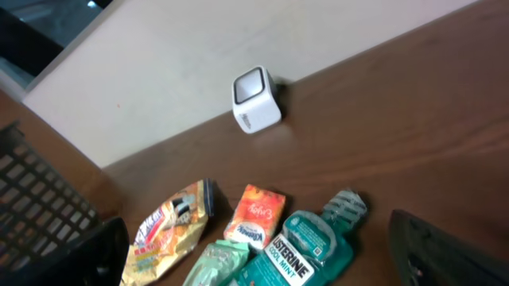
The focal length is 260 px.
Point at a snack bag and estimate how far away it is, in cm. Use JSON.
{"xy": [253, 222], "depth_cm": 29.0}
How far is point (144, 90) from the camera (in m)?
0.73
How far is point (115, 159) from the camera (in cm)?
96.9
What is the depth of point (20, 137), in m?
0.46
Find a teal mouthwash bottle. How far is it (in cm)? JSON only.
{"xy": [306, 257], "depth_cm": 22.3}
